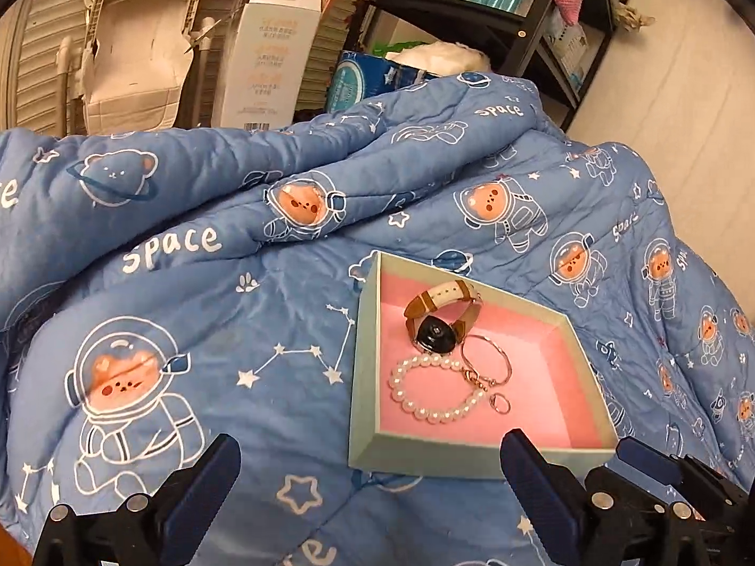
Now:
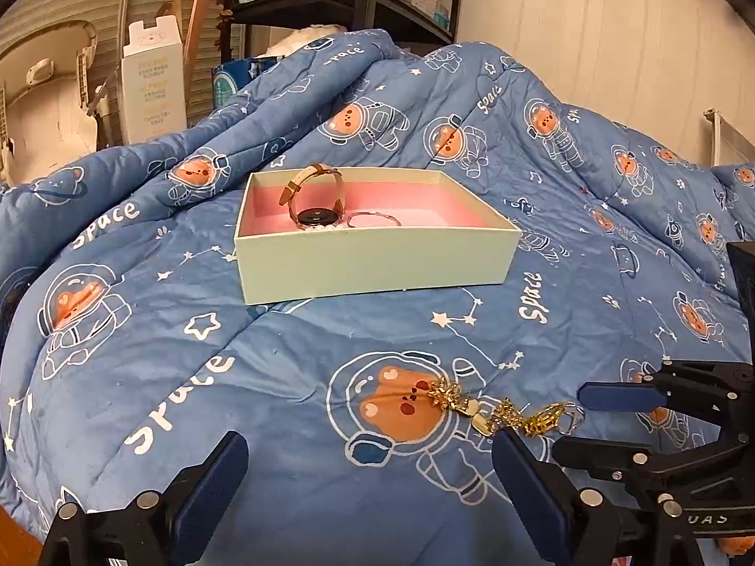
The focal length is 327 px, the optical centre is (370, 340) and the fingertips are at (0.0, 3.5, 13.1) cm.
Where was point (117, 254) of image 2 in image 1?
[183, 311]
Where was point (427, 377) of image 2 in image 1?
out of view
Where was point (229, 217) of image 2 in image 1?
[331, 289]
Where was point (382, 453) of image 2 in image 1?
out of view
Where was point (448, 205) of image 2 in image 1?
[557, 350]
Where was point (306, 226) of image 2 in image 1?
[422, 349]
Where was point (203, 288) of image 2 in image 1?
[299, 426]
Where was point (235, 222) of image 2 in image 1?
[340, 305]
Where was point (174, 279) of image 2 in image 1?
[262, 397]
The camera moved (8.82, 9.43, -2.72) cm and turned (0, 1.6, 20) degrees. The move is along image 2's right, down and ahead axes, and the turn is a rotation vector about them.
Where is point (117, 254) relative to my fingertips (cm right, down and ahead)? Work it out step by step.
In image 1: (183, 311)
Lens distortion: too large to triangulate
Estimated depth ≈ 20.2 cm
Right of the camera ≈ -20.9 cm
Down from the camera ≈ -7.1 cm
Offset = (right, down, depth) - fingertips = (-20.9, -7.1, 20.2) - (0.0, 3.5, 13.1) = (-20.9, -10.6, 7.1) cm
Would the fingertips close on that exact spot? no
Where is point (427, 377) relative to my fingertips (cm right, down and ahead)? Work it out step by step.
In image 1: out of view, so can't triangulate
Estimated depth ≈ 16.9 cm
Right of the camera = (x - centre x) × depth / focal length = (427 - 370) × 16.9 / 327 = 2.9 cm
Down from the camera = (y - centre y) × depth / focal length = (377 - 340) × 16.9 / 327 = 1.9 cm
Offset = (right, down, depth) - fingertips = (2.9, 1.9, 16.9) - (0.0, 3.5, 13.1) = (2.9, -1.6, 3.8) cm
Would the fingertips close on that exact spot? no
